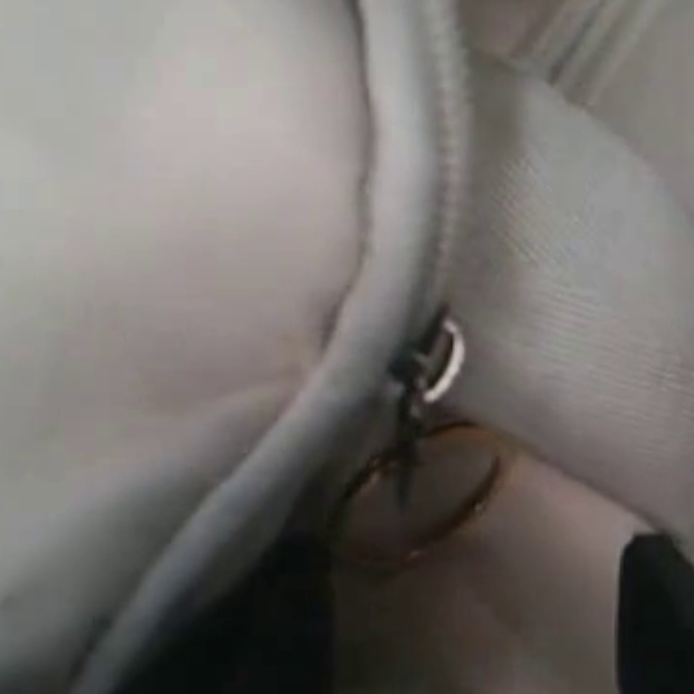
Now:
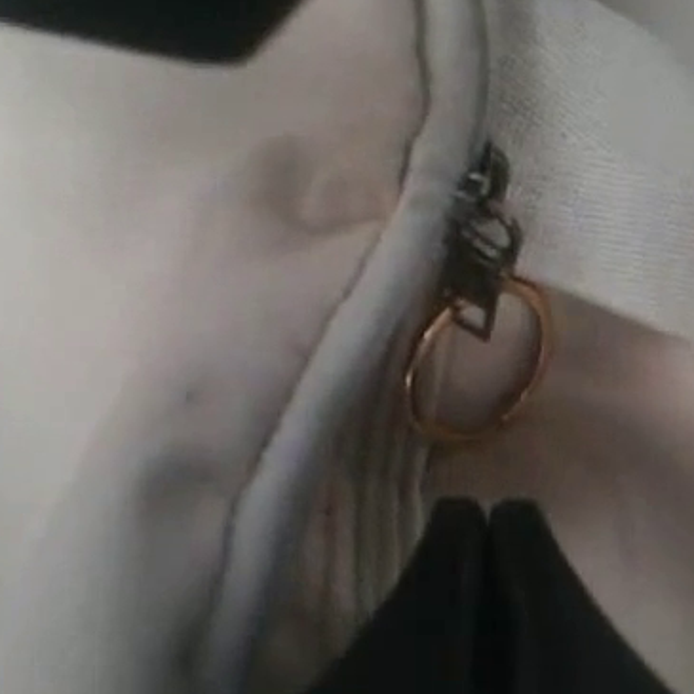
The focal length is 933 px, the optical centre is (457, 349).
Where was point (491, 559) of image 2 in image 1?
on the gripper
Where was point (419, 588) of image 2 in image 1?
on the gripper
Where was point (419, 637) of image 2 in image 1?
on the gripper
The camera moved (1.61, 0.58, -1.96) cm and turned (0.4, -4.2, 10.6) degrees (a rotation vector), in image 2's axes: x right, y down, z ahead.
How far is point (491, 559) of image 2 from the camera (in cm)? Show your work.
Match in image 1: it moves with the camera, so can't triangulate
Depth ≈ 10.9 cm
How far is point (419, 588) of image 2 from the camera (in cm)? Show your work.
Match in image 1: it moves with the camera, so can't triangulate
Depth ≈ 9.8 cm
